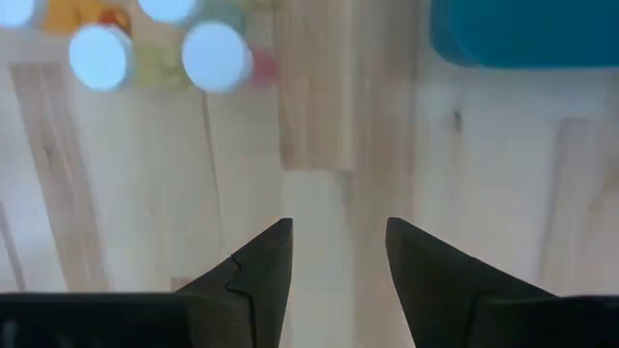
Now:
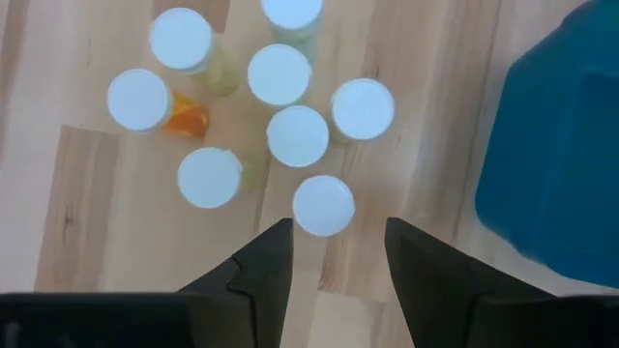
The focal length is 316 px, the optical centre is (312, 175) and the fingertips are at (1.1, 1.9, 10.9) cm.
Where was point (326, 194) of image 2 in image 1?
[217, 42]
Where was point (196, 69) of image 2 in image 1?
out of view
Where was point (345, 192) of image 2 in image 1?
[237, 38]
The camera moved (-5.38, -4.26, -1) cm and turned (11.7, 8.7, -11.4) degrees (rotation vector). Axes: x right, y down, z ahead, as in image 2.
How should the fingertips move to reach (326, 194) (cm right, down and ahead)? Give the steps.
In image 1: (217, 42)
Lens distortion: small
With the camera's turn undone = (217, 42) rotated by (-11.7, -8.7, 11.4) degrees = (193, 88)
Disparity in x = 193 - 326 = -133 px
Pixels from centre = 193 - 312 = -119 px
Depth = (focal length * move right - pixels from centre * move ahead) / disparity = (316 * (-5.38) - (-119) * (-1)) / (-133) = (-1700.08 - 119) / (-133) = -1819.08 / (-133) = 13.7 cm
Right of the camera = (x - centre x) * depth / focal length = (326 - 312) * 13.7 / 316 = 0.6 cm
Down from the camera = (y - centre y) * depth / focal length = (194 - 175) * 13.7 / 316 = 0.8 cm
Offset = (right, down, depth) - fingertips = (0.6, 0.8, 13.7) - (1.1, 1.9, 10.9) = (-0.5, -1.1, 2.8) cm
Between the fingers? no
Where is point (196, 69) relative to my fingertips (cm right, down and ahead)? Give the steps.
In image 1: out of view, so can't triangulate
Depth ≈ 13.7 cm
Right of the camera = (x - centre x) * depth / focal length = (196 - 312) * 13.7 / 316 = -5.0 cm
Down from the camera = (y - centre y) * depth / focal length = (69 - 175) * 13.7 / 316 = -4.6 cm
Offset = (right, down, depth) - fingertips = (-5.0, -4.6, 13.7) - (1.1, 1.9, 10.9) = (-6.1, -6.5, 2.8) cm
Between the fingers? no
